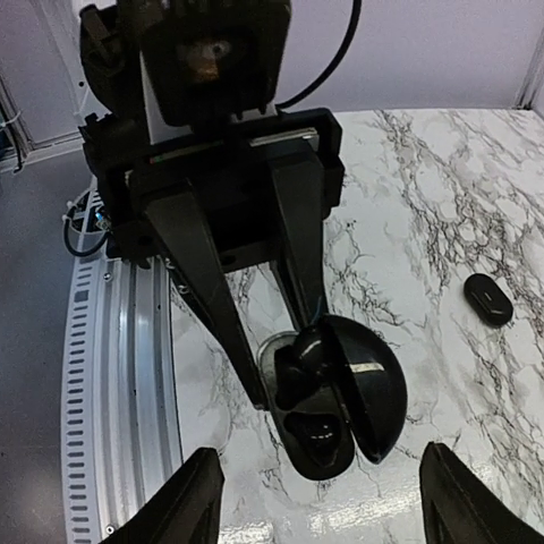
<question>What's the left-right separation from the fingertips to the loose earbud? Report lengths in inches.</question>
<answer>Just about 7.2 inches to the right.</answer>
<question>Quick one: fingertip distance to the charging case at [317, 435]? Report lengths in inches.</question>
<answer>Around 0.5 inches to the charging case.</answer>
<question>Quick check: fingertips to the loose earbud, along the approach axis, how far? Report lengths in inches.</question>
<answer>The loose earbud: 10.9 inches.</answer>
